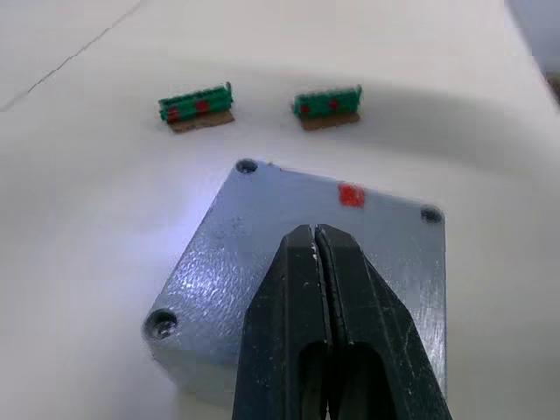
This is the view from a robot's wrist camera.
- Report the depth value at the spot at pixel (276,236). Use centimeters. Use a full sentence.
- From the viewpoint of this photo, the spot at pixel (276,236) is 9.9cm away.
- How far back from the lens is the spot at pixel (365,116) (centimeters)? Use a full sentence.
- The camera is separated from the spot at pixel (365,116) by 23.0cm.
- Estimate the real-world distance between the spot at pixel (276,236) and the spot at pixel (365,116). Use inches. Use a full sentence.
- The distance of the spot at pixel (276,236) from the spot at pixel (365,116) is about 6.2in.
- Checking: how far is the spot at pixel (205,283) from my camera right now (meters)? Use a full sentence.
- The spot at pixel (205,283) sits 0.092m from the camera.
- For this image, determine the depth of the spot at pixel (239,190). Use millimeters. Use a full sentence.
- In this image, the depth of the spot at pixel (239,190) is roughly 114mm.
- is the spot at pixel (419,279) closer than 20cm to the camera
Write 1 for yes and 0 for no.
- 1
